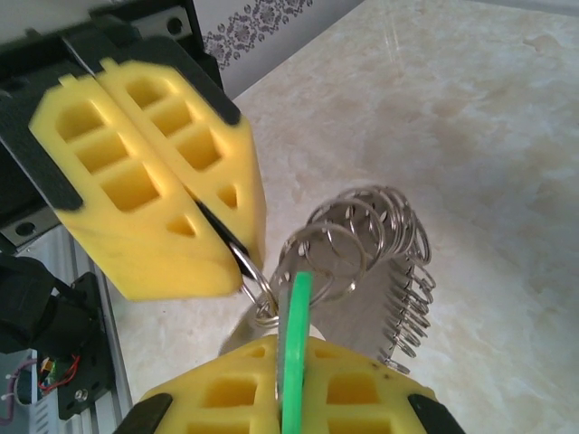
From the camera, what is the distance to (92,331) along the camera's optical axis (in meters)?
0.45

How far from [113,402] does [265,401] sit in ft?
1.36

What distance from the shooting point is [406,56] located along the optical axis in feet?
1.76

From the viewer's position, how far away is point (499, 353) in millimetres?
275

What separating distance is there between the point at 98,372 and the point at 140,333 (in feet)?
0.20

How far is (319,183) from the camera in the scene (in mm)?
458

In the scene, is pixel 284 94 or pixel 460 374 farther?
pixel 284 94

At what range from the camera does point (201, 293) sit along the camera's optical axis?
0.09 meters

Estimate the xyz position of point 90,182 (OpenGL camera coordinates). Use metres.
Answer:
(-0.044, 0.009, -0.079)

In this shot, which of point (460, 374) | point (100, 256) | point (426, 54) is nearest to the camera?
point (100, 256)

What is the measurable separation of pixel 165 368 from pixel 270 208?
0.734ft

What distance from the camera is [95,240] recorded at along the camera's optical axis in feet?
0.25

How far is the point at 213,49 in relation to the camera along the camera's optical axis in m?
0.65

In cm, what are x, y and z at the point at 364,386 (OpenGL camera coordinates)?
(1.5, -3.3, -7.0)

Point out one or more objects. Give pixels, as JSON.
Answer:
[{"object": "key", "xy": [293, 316]}]

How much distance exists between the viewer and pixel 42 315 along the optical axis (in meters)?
0.39

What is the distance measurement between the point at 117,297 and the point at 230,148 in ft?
1.53

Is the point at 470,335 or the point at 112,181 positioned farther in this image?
the point at 470,335
